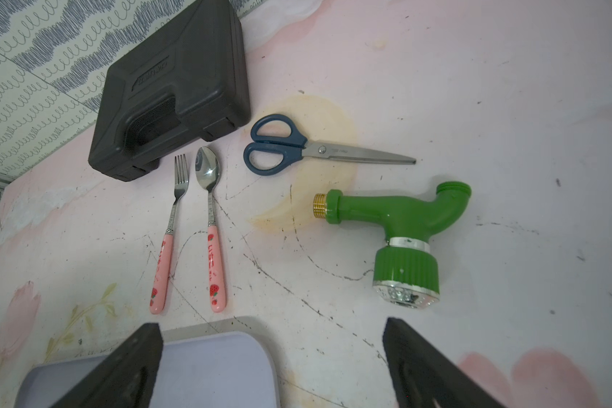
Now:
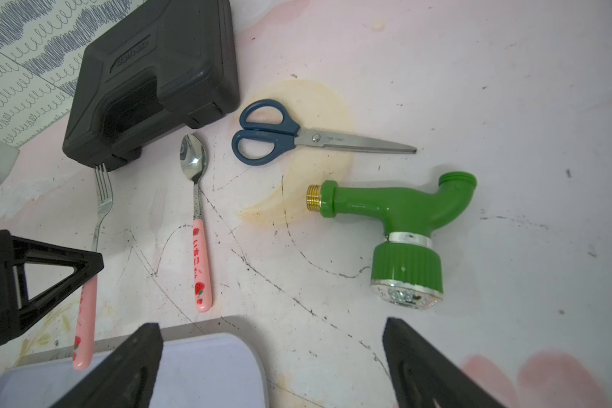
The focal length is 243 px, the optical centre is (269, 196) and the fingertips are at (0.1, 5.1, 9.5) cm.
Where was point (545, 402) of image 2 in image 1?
[537, 397]
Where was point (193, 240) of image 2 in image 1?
[208, 245]
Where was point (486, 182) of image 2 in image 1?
[481, 191]
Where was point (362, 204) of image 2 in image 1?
[365, 211]
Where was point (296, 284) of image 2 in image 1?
[304, 286]
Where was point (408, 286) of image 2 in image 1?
[406, 286]
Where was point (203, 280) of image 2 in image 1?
[217, 283]
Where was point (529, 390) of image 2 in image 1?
[523, 385]
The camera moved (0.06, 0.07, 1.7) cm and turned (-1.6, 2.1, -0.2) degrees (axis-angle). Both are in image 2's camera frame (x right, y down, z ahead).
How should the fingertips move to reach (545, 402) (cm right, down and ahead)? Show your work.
In image 1: (537, 397)
Lens distortion: small
Without the rotation = (537, 397) rotated by (1.6, -2.1, 0.2) degrees = (512, 379)
Parallax in x = 512 − 545 = -33 px
Pixels from centre = 512 − 269 = 243 px
Depth = (focal length × move right − pixels from centre × move ahead) ÷ parallax = (243 × 0.06 − 243 × 1.7) ÷ (-33) = (14.58 − 413.1) ÷ (-33) = -398.52 ÷ (-33) = 12.1 cm
Right of the camera ≈ 13.8 cm
Down from the camera ≈ 9.6 cm
Offset = (right, down, depth) − fingertips = (13.8, 9.6, 12.1) − (0.1, 5.1, 9.5) = (13.7, 4.5, 2.6) cm
Between the fingers? no
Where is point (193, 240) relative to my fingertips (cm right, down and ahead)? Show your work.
In image 1: (208, 245)
Lens distortion: small
Without the rotation = (208, 245) rotated by (1.6, -2.1, 0.2) degrees = (199, 238)
Parallax in x = 199 − 193 = 6 px, too small to triangulate
Depth by eye ≈ 23.8 cm
Right of the camera ≈ -7.4 cm
Down from the camera ≈ 4.0 cm
Offset = (right, down, depth) − fingertips = (-7.4, 4.0, 23.8) − (0.1, 5.1, 9.5) = (-7.5, -1.1, 14.3) cm
Between the fingers? no
